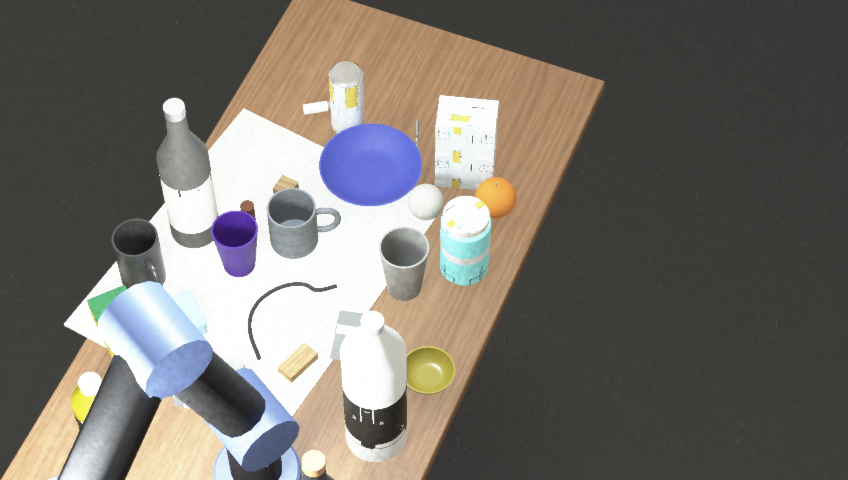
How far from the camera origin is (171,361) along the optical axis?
2.021 m

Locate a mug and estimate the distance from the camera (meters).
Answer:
(138, 253), 2.700 meters

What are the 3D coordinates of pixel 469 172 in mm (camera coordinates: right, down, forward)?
(71, -105, 2760)

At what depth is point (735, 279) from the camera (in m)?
3.444

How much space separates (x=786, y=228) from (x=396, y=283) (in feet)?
3.824

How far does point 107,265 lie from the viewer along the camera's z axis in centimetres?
345.4

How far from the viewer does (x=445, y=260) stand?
2.659 metres

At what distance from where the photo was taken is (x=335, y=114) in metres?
2.813

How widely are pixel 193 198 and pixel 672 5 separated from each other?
5.135 feet

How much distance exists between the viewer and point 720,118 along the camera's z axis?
3.667 m

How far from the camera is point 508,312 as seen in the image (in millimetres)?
3398

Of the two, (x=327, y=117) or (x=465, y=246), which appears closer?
(x=465, y=246)

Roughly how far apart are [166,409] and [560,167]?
735 millimetres

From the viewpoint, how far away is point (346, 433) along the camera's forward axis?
2519 mm

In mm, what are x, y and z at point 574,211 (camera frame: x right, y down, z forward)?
(299, -57, 3532)

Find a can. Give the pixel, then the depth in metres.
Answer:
(346, 95), 2.762 metres

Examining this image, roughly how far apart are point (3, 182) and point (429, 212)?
1201 millimetres

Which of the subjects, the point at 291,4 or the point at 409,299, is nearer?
the point at 409,299
